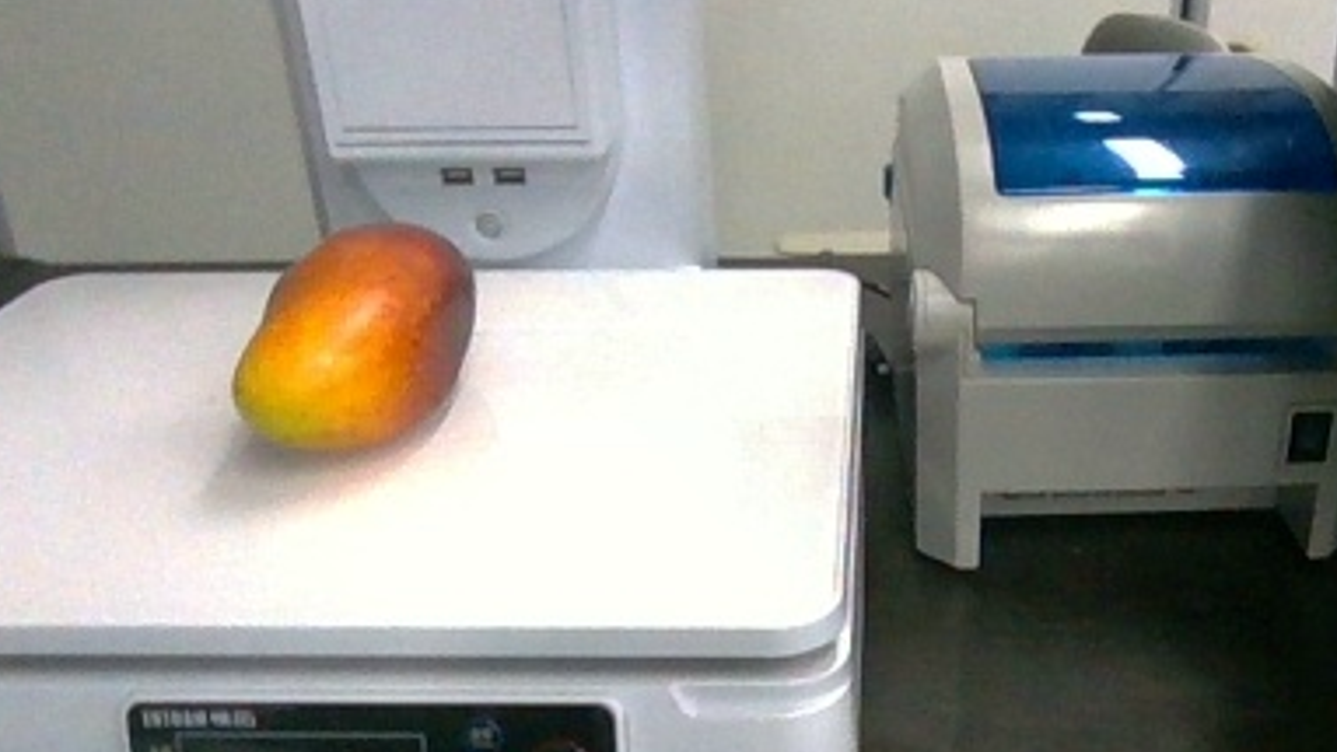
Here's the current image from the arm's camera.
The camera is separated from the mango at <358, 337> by 16.9 in.
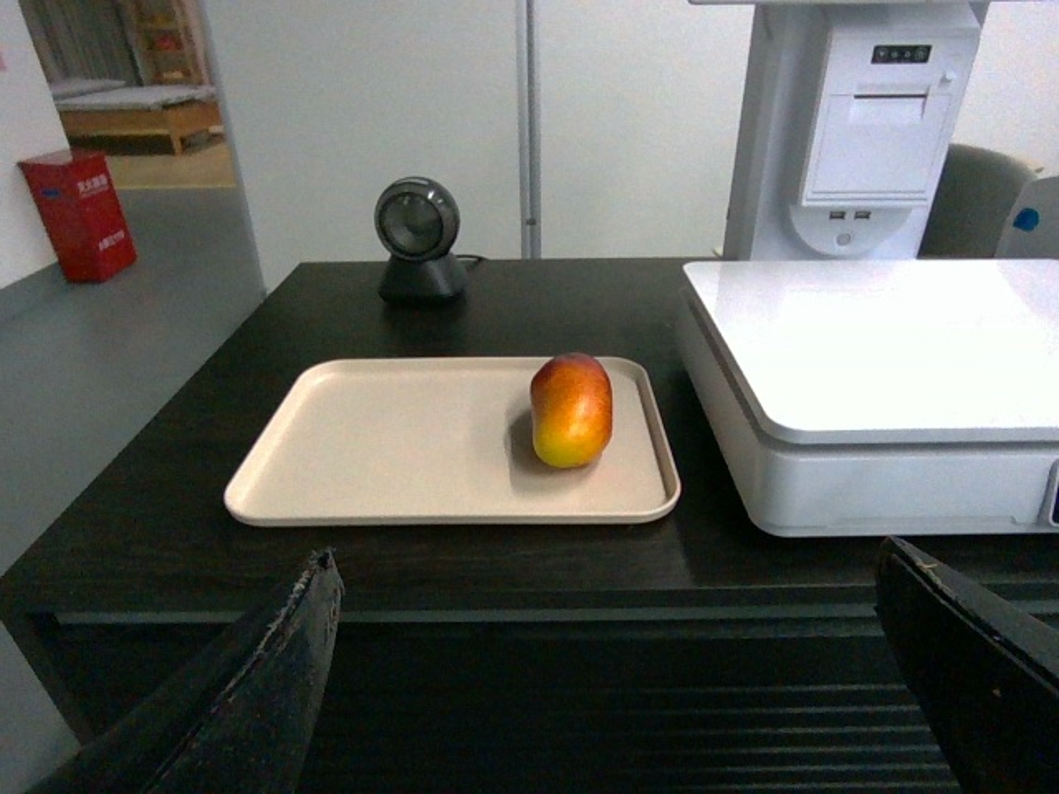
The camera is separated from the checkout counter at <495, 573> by 15.5 in.
